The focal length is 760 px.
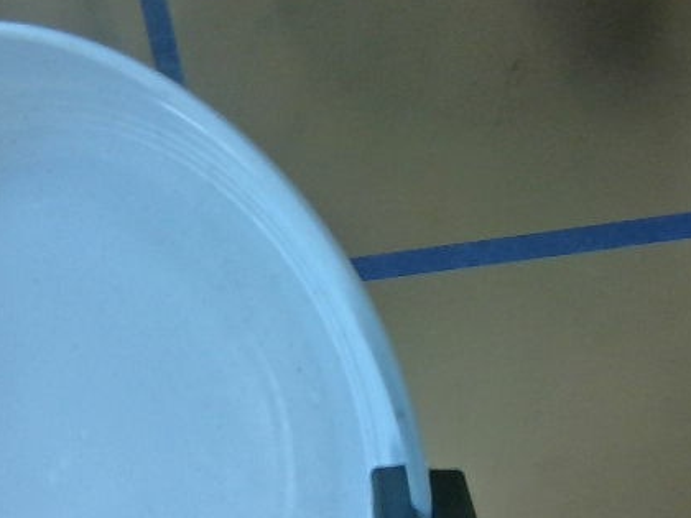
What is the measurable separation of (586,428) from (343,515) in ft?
0.517

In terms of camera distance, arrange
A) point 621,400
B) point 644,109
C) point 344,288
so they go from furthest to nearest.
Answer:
point 621,400 > point 644,109 > point 344,288

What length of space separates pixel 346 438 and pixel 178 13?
0.180m

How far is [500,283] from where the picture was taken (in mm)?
286

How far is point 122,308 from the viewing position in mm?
184

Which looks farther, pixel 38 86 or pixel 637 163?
pixel 637 163

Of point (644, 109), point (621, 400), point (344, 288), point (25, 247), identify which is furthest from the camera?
point (621, 400)

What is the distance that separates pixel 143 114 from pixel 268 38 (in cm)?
12.2

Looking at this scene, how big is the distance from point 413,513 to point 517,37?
18.2 cm

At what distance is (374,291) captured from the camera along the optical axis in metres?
0.294

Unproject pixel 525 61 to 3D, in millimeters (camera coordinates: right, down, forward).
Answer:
(64, -70, 265)

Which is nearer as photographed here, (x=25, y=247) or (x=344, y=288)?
(x=344, y=288)

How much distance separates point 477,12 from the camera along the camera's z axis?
0.263m

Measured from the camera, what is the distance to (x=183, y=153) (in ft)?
0.540

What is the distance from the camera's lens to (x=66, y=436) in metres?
0.196

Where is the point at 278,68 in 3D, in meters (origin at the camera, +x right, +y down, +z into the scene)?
(-0.024, -0.070, 0.276)

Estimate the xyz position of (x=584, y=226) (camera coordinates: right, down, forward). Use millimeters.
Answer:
(88, -12, 277)

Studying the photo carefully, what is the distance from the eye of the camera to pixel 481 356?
0.295 meters

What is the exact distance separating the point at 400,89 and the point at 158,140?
0.418 ft

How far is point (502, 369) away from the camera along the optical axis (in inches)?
11.63

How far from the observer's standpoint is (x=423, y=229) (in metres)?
0.285

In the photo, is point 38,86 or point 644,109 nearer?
point 38,86

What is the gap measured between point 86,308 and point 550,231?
168 mm
